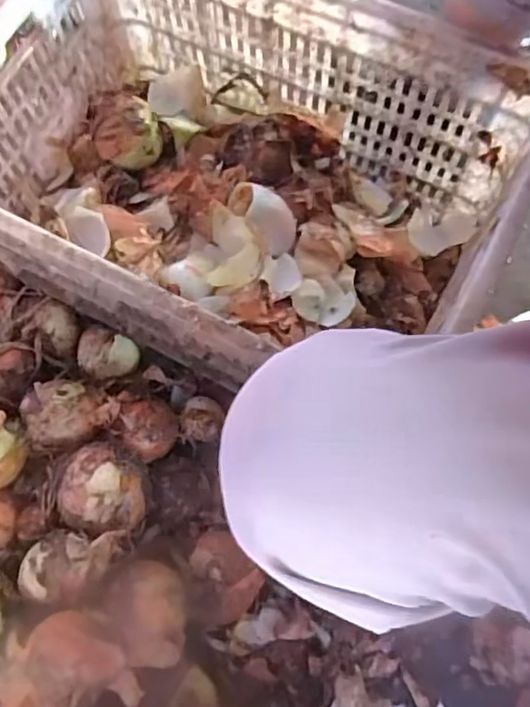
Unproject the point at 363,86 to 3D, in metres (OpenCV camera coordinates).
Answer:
(0.103, -0.279, 0.621)

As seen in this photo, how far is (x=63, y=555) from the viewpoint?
514mm

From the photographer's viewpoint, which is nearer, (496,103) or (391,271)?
(496,103)

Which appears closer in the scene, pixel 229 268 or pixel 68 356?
pixel 229 268

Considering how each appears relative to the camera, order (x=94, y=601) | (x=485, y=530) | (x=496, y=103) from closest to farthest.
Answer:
(x=485, y=530) → (x=94, y=601) → (x=496, y=103)

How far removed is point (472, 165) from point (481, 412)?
0.50m

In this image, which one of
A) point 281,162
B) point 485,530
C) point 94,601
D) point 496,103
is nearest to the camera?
point 485,530

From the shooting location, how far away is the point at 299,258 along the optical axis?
60.8cm

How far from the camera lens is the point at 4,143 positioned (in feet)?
2.04

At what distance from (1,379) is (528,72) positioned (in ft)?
1.94

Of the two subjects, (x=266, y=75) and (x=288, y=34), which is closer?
(x=288, y=34)

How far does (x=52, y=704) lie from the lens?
1.482 feet

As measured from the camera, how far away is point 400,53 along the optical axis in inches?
22.15

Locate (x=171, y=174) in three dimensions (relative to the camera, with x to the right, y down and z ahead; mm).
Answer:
(-106, -202, 662)

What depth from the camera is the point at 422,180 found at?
2.320ft

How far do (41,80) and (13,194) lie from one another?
0.13m

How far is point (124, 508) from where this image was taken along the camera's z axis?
538 mm

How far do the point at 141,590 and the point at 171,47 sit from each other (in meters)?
0.61

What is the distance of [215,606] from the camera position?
1.919 ft

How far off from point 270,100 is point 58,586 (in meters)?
0.57

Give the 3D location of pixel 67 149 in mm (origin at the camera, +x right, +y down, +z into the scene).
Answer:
(-237, -246, 703)

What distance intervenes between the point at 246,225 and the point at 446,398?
359 millimetres

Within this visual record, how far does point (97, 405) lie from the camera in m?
0.60
